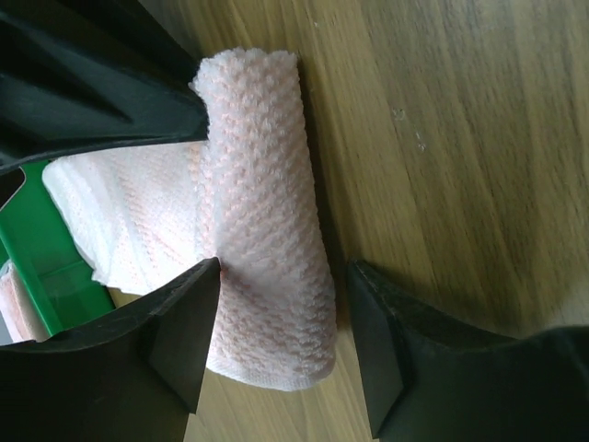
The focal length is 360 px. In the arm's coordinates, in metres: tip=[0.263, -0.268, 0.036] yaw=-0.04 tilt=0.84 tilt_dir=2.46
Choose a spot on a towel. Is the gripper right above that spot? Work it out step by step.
Towel: at (145, 211)
Going straight down, the gripper lands at: (283, 265)
Error right in the image ≈ -0.129 m
Error up in the image ≈ -0.011 m (as if seen from straight overhead; perspective puts the point's pixel above the landing spot)
Image right, in the arm's axes = (cos(yaw), sin(yaw)) = (cos(-0.04), sin(-0.04)) = (0.999, -0.040)
Image up, in the arm's axes = (-sin(yaw), cos(yaw)) = (0.040, 0.999)
Move = error right × image right + error up × image up = -0.129 × (0.999, -0.040) + (-0.011) × (0.040, 0.999) = (-0.129, -0.006) m
Target = tip + move = (0.263, -0.268) + (-0.129, -0.006) = (0.134, -0.274) m
Length of the move = √((-0.129)² + (-0.006)²) = 0.129 m
Lined up (within 0.02 m)? 0.129 ≥ 0.02, so no
